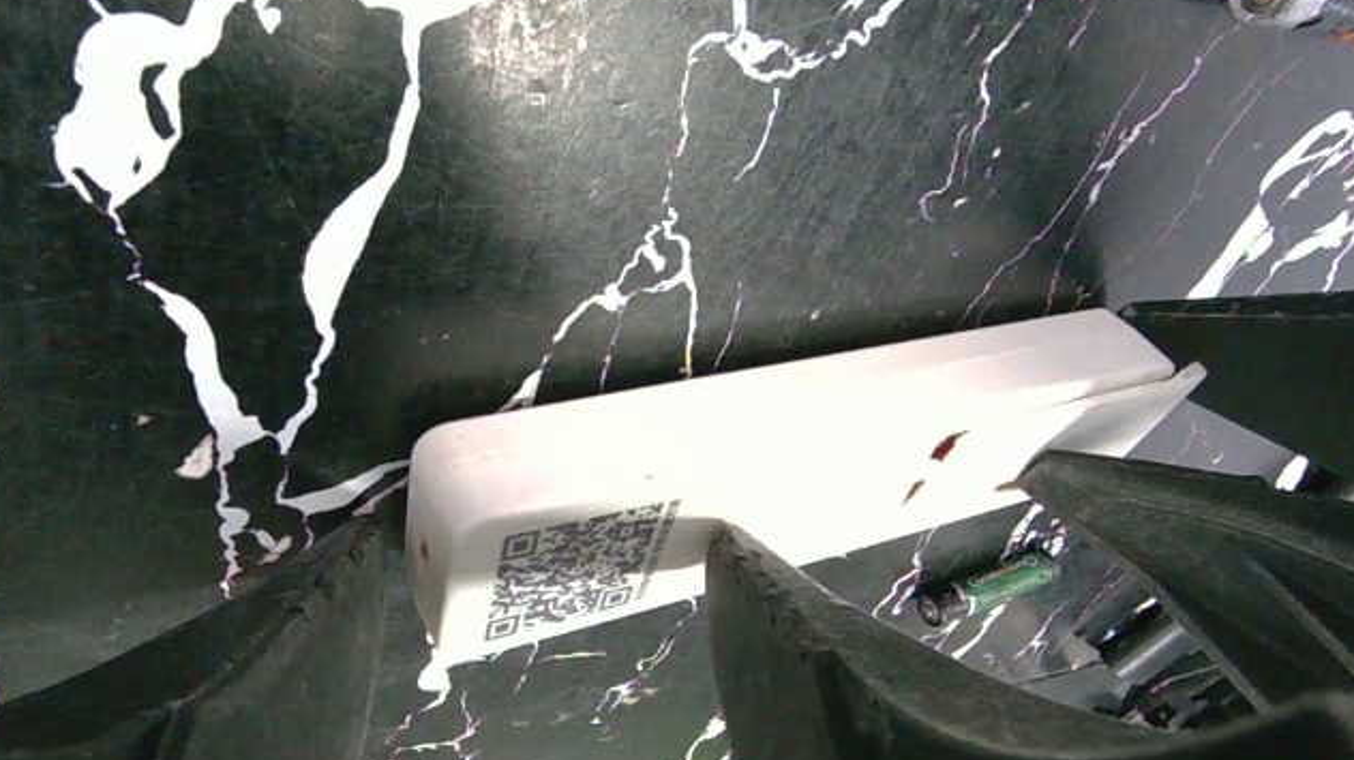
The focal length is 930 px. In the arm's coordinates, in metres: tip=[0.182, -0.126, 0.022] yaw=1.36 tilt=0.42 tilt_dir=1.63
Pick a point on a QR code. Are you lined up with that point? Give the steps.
QR code: pixel (575, 568)
Going straight down, the gripper lands at: (541, 532)
Offset right in the picture ≈ 0.000 m
Offset up in the picture ≈ 0.004 m
Picture right, in the arm's axes = (cos(yaw), sin(yaw)) = (cos(1.36), sin(1.36)) = (0.209, 0.978)
Picture up, in the arm's axes = (-sin(yaw), cos(yaw)) = (-0.978, 0.209)
Move = offset right × picture right + offset up × picture up = 0.000 × (0.209, 0.978) + 0.004 × (-0.978, 0.209) = (-0.004, 0.001) m
Goal = tip + move = (0.182, -0.126) + (-0.004, 0.001) = (0.178, -0.125) m
Length of the move = √((-0.004)² + 0.001²) = 0.004 m
Lined up (within 0.02 m)? 0.004 < 0.02, so yes
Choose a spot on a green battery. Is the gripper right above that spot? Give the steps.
Green battery: pixel (971, 596)
Going straight down, the gripper lands at: (541, 532)
Offset right in the picture ≈ 0.130 m
Offset up in the picture ≈ -0.097 m
Picture right, in the arm's axes = (cos(yaw), sin(yaw)) = (cos(1.36), sin(1.36)) = (0.209, 0.978)
Picture up, in the arm's axes = (-sin(yaw), cos(yaw)) = (-0.978, 0.209)
Move = offset right × picture right + offset up × picture up = 0.130 × (0.209, 0.978) + (-0.097) × (-0.978, 0.209) = (0.122, 0.107) m
Goal = tip + move = (0.182, -0.126) + (0.122, 0.107) = (0.304, -0.019) m
Length of the move = √(0.122² + 0.107²) = 0.162 m
Lined up (within 0.02 m)? 0.162 ≥ 0.02, so no
